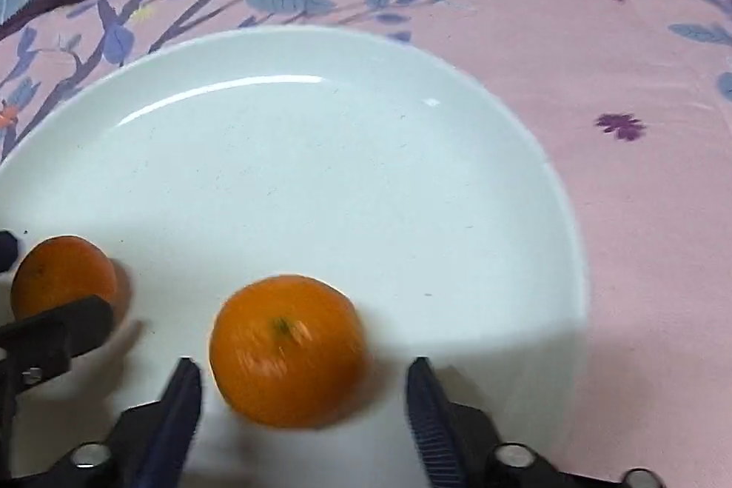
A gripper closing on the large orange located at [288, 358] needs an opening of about 43 millimeters.
